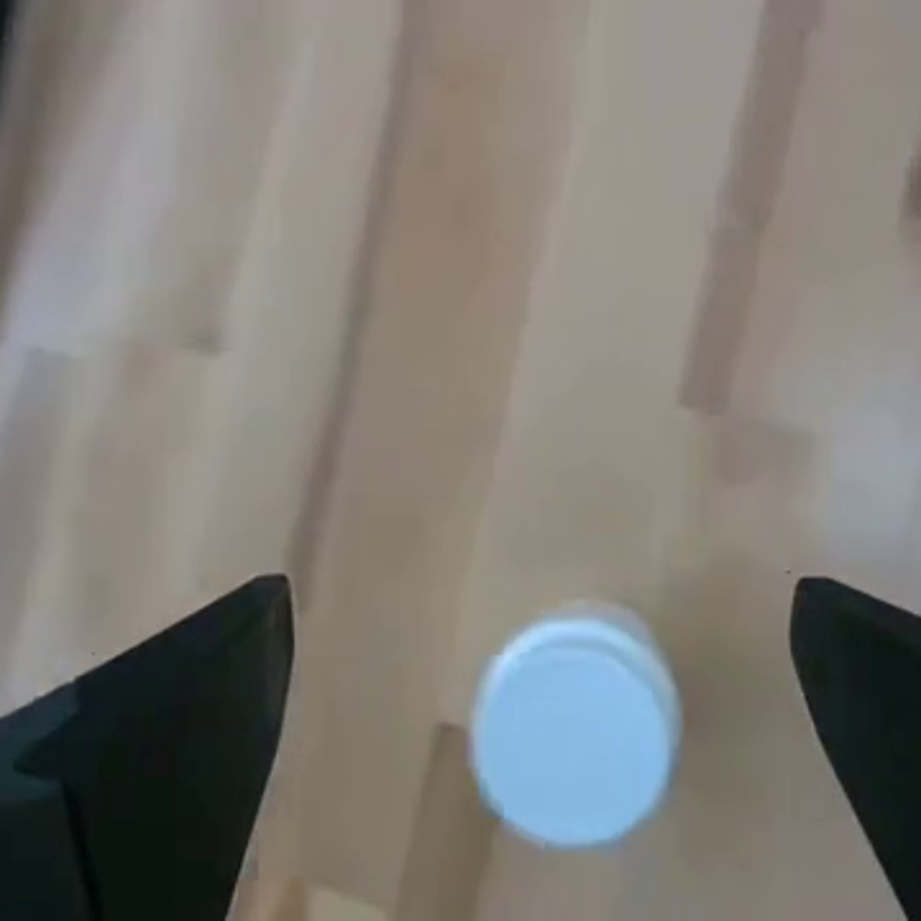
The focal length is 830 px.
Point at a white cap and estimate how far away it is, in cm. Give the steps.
Pixel: (579, 702)
Endpoints: (474, 724), (679, 724)
Size in the image = 679 - 474 = 205 px
Actual size ~ 4.2 cm
Depth = focal length * actual size / size in the image = 830 * 4.2 / 205 = 17.0 cm
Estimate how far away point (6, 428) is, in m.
0.29
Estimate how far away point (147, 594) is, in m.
0.27
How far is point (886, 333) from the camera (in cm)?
22.8
